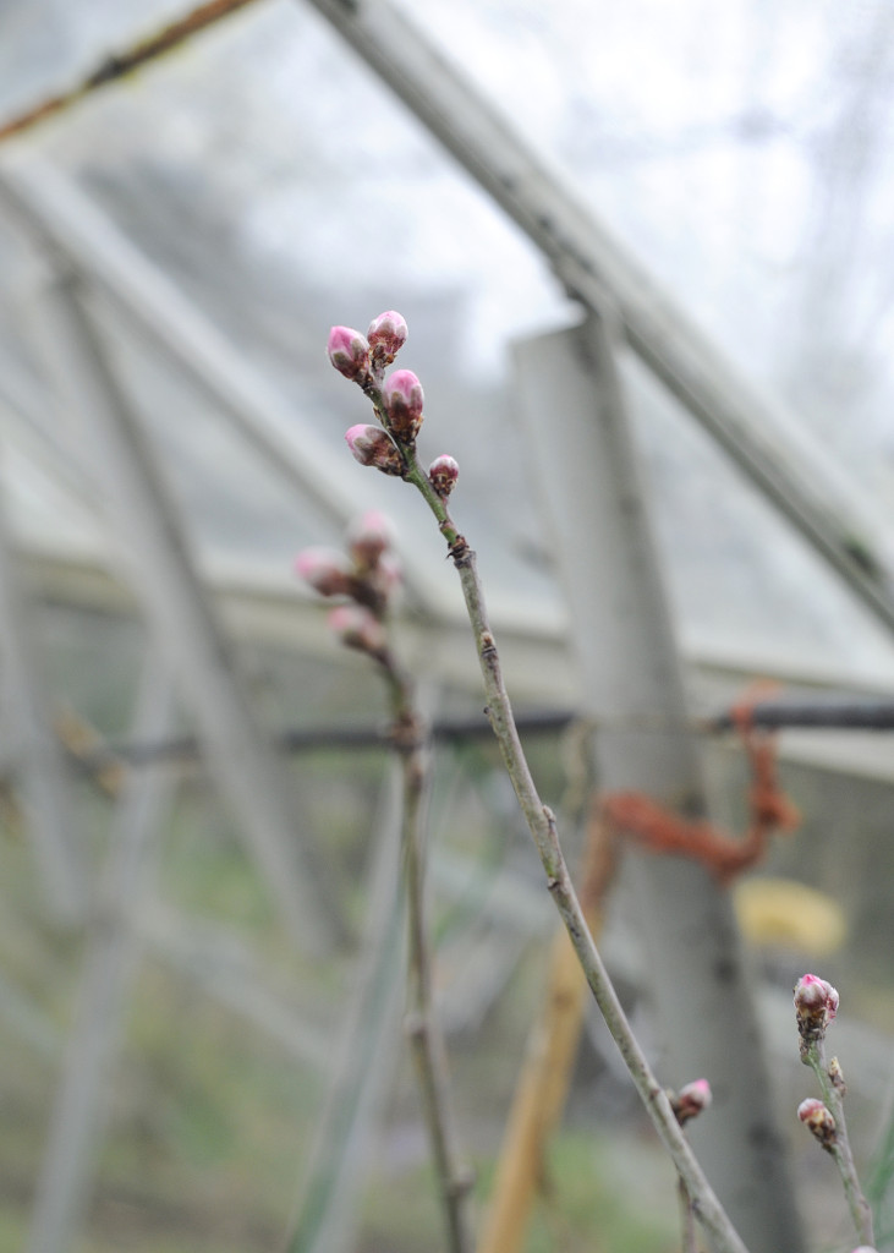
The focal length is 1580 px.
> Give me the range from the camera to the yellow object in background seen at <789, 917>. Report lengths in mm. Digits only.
885
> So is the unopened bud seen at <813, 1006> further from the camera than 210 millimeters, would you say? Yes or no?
yes
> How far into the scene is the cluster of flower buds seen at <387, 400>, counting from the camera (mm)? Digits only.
349
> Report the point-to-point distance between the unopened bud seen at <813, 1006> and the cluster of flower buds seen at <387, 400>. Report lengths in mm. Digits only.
165
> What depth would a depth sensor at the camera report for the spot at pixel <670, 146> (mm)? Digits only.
603
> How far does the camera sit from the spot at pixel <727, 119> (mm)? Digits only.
579
